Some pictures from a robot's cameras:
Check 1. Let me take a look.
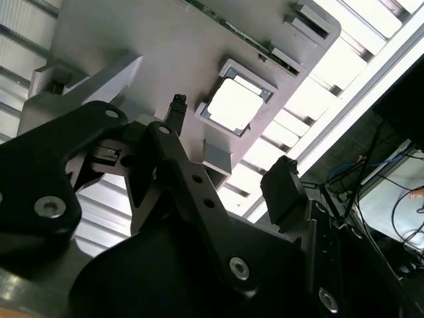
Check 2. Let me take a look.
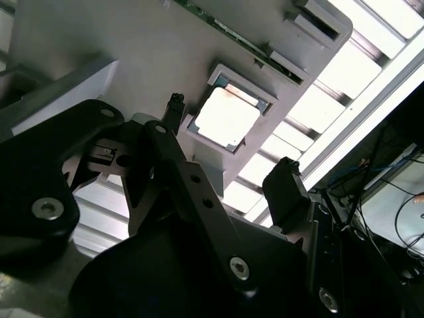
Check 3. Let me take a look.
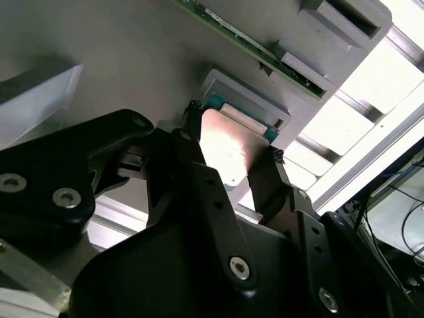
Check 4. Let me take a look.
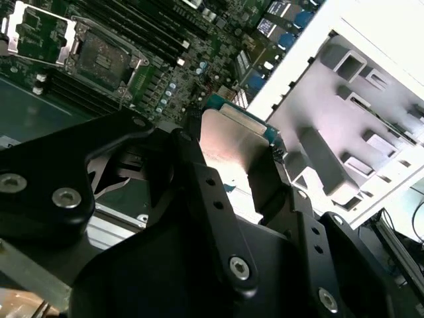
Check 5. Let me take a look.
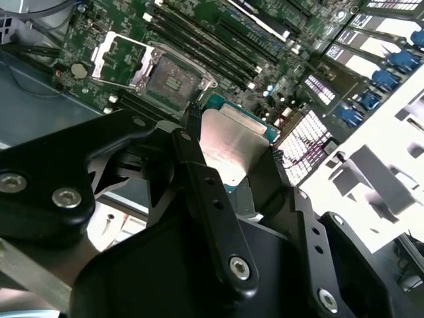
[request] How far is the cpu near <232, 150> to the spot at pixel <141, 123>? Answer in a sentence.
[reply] It's about 61 millimeters.
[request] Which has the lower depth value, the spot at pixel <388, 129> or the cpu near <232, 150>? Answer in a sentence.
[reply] The cpu near <232, 150> is the nearer one.
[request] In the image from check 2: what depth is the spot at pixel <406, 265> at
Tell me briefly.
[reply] Around 1548 millimeters.
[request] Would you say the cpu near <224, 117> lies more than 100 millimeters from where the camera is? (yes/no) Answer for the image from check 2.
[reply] Yes
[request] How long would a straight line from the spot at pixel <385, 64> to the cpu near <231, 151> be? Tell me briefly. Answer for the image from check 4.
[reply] Around 332 millimeters.
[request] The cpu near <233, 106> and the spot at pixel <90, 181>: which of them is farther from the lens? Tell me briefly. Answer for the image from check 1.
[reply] The cpu near <233, 106>.
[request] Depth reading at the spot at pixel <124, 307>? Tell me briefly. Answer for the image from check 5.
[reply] 51 millimeters or so.
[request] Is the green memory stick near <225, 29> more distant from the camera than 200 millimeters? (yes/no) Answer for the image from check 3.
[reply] No
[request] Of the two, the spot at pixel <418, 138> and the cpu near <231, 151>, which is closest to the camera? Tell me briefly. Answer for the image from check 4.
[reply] Looks like the cpu near <231, 151>.
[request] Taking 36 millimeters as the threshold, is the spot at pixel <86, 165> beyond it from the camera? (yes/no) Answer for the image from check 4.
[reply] Yes
